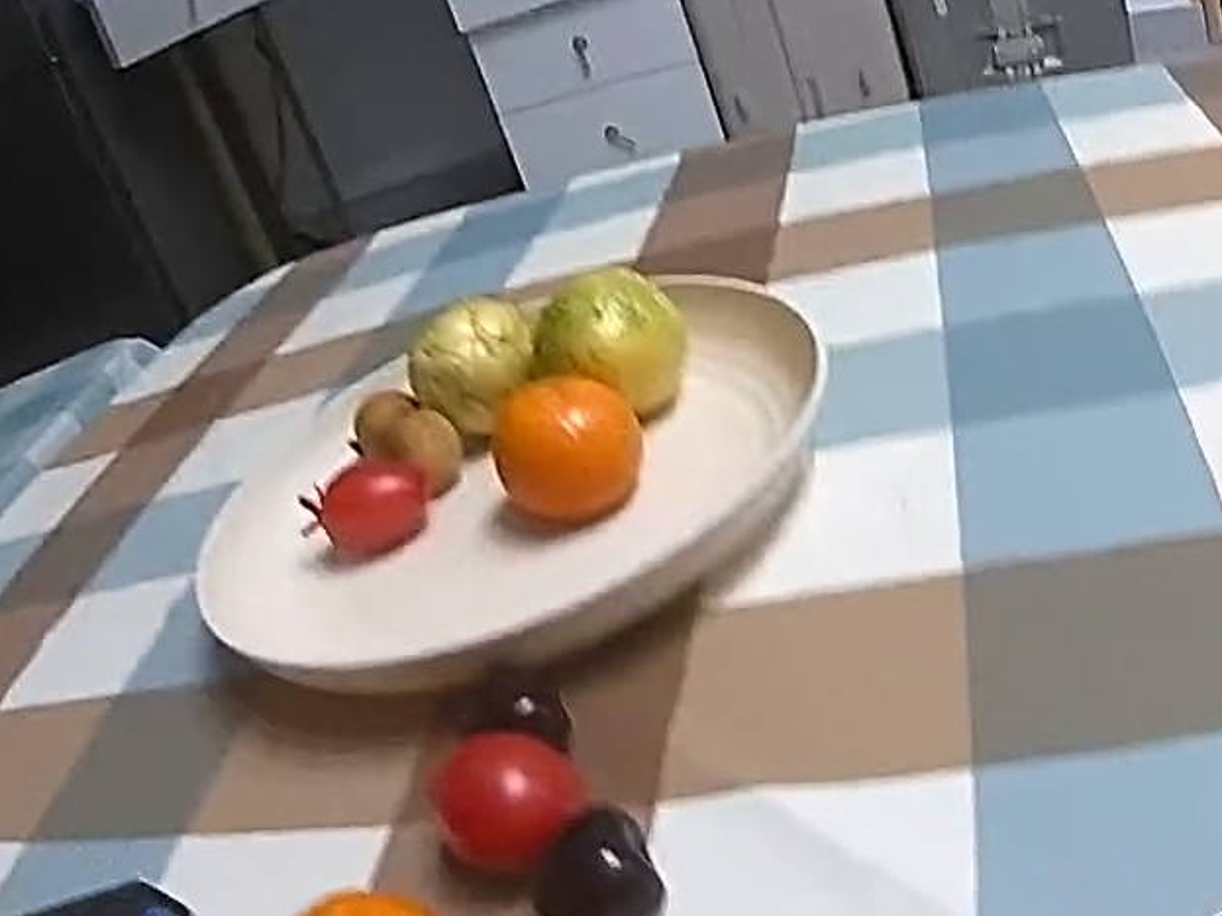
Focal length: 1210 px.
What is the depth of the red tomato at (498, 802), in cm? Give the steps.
Actual size ≈ 3.2 cm
Opposite edges: (450, 858), (549, 744)
Apparent size = sqrt((549 - 450)^2 + (858 - 744)^2) = 151 px
Distance = focal length * actual size / apparent size = 1210 * 3.2 / 151 = 25.6 cm
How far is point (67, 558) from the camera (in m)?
0.485
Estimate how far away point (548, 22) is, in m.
1.905
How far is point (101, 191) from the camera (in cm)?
218.4
